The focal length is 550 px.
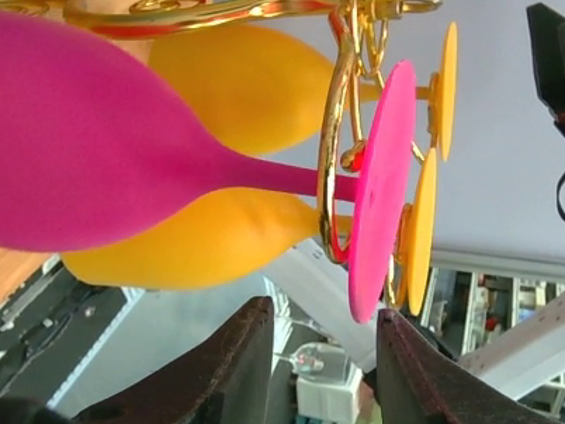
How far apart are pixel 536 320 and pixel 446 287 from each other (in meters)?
4.085

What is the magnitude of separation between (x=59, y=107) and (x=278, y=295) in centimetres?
95.7

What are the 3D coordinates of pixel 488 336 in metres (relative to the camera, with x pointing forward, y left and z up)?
(4.244, -1.652, -0.999)

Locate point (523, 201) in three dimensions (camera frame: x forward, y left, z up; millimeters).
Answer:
(802, -363, 16)

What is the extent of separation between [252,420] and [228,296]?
79.1cm

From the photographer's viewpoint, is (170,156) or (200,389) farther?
(170,156)

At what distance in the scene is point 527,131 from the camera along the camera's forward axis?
0.741 meters

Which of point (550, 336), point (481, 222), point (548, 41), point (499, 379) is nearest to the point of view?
point (548, 41)

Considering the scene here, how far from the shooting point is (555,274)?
83.0cm

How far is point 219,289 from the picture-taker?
0.856 m

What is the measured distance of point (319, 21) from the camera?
76.7 cm

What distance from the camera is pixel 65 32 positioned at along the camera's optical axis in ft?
0.555

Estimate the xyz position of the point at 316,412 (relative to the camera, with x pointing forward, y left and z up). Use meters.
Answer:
(3.247, -0.209, -1.211)

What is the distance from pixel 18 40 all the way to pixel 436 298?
452.4 cm

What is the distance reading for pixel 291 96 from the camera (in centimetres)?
31.0

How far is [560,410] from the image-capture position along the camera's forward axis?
3.849 metres

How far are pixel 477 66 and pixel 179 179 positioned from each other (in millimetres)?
656

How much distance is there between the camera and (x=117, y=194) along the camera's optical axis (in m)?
0.159

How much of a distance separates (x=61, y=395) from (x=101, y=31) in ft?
1.396

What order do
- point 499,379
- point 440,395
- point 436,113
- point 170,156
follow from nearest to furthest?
point 440,395 → point 170,156 → point 436,113 → point 499,379

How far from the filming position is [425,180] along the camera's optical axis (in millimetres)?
236

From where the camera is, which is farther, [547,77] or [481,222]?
[481,222]

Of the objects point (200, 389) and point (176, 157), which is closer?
point (200, 389)
